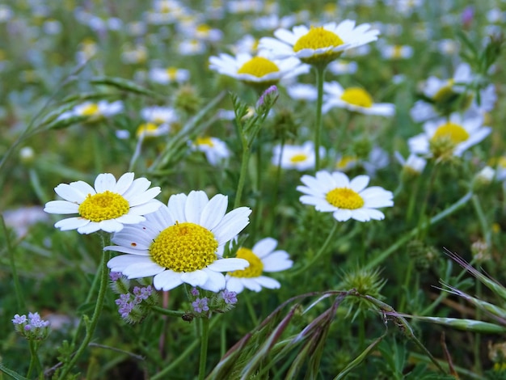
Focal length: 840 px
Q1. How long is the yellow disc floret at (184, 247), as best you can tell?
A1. Looks like 1.3 centimeters.

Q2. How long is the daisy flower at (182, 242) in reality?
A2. Roughly 2.8 centimeters.

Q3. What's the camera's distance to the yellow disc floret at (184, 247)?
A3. The depth is 15.8 centimeters.

